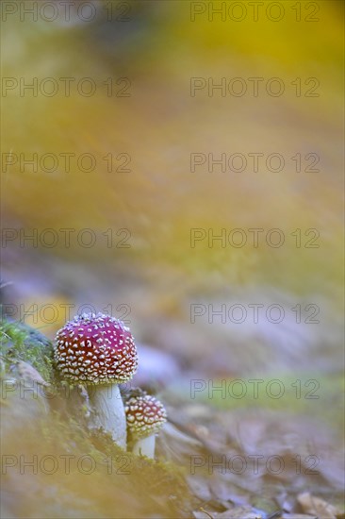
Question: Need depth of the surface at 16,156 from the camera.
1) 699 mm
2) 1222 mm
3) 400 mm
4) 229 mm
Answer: 1) 699 mm

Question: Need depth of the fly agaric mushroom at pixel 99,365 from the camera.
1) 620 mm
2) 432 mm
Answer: 1) 620 mm

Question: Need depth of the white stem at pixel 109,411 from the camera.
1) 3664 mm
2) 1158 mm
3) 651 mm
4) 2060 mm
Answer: 3) 651 mm

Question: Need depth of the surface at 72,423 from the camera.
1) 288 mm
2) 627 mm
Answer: 2) 627 mm

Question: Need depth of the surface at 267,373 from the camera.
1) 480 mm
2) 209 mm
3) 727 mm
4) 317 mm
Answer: 3) 727 mm

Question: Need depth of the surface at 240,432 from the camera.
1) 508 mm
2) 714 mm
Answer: 2) 714 mm

